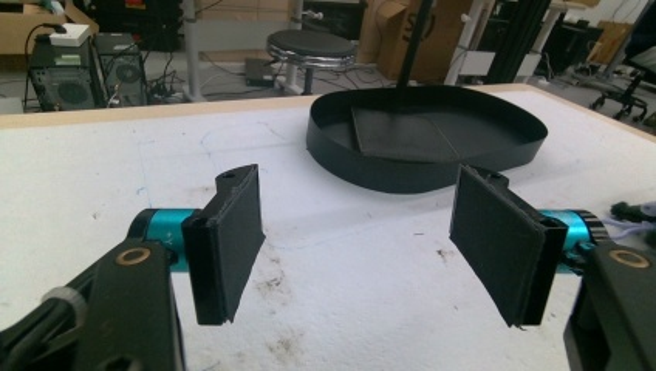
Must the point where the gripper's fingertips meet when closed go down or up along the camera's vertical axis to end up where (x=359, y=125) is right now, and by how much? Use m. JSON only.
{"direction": "up", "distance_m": 0.070}

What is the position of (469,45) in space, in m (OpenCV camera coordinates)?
(0.936, -0.930, 2.214)

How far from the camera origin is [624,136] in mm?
496

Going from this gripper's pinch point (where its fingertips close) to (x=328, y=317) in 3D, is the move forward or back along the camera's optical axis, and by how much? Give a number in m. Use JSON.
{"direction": "forward", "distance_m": 0.070}

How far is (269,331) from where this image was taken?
172 mm

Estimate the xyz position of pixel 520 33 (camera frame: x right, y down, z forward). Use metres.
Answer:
(0.737, -0.585, 1.277)

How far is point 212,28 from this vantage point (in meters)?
1.642

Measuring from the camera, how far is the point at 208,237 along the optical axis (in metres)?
0.074

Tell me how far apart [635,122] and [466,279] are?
3.647 meters

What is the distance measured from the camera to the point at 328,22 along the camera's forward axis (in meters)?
2.844

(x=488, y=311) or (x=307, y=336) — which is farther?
(x=488, y=311)

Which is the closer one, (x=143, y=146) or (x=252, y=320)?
(x=252, y=320)

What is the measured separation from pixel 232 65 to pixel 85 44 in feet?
3.770

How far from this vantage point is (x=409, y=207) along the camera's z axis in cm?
27.5

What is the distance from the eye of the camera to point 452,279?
0.720 feet

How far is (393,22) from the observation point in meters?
2.533

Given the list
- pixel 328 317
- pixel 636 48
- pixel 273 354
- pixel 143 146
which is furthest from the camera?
pixel 636 48

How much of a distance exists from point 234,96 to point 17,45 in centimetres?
108.5

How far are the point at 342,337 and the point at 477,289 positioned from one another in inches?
3.83

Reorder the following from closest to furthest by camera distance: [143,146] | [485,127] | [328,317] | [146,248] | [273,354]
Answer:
[146,248]
[273,354]
[328,317]
[143,146]
[485,127]

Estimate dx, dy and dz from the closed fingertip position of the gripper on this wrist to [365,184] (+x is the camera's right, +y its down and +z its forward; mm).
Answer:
(22, -8, 172)

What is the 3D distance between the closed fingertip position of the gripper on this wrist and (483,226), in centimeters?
4.0

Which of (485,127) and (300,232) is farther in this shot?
(485,127)

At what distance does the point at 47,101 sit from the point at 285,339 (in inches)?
54.38

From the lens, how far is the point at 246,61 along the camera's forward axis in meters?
2.317

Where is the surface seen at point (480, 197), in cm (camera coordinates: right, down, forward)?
(4.3, 0.3, 9.4)

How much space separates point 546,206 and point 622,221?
65 mm
